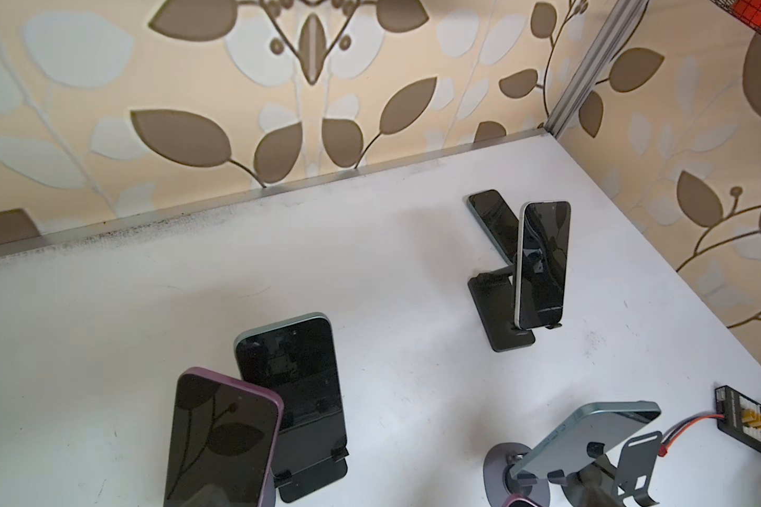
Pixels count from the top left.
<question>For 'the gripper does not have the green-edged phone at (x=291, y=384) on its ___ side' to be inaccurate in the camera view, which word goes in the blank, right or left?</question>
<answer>Left.</answer>
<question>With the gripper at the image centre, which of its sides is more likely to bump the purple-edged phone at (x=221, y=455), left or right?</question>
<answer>Left.</answer>
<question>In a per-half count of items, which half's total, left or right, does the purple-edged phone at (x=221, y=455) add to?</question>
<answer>Left.</answer>
